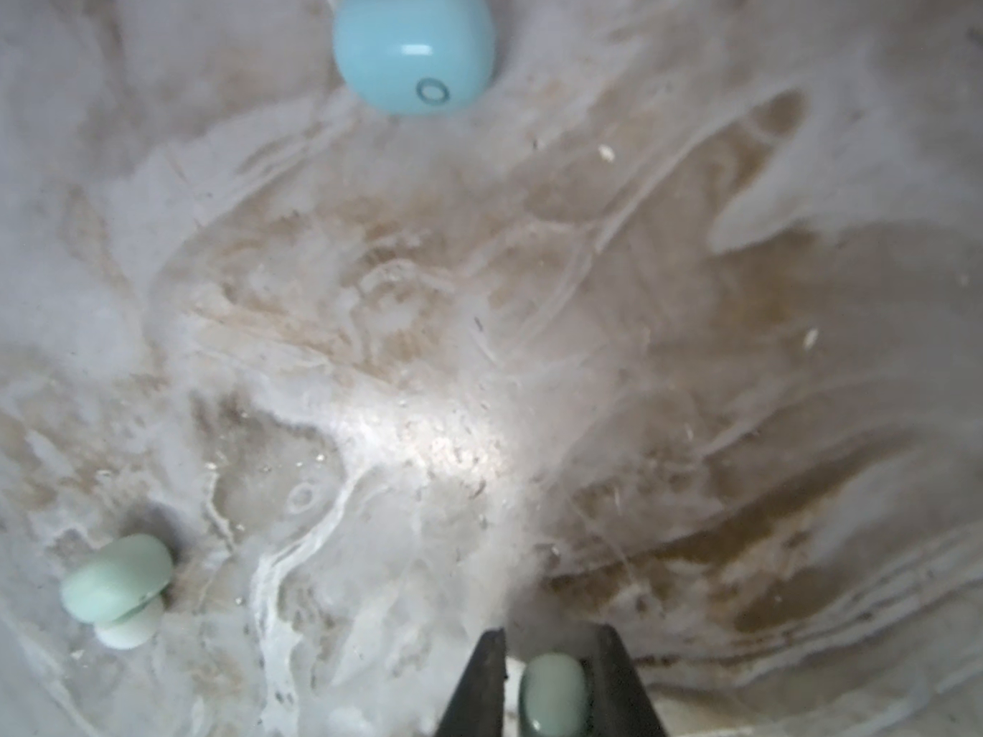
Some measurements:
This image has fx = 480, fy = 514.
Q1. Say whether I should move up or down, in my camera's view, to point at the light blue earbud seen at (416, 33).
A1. up

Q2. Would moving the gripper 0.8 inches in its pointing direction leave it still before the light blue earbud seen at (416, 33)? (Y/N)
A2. N

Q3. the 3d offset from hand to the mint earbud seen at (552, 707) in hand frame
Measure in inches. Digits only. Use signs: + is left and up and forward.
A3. 0.0, 0.0, -0.4

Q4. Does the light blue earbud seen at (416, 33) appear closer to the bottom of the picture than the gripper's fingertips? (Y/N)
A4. N

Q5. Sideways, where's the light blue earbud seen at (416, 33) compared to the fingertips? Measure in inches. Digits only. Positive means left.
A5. 0.7

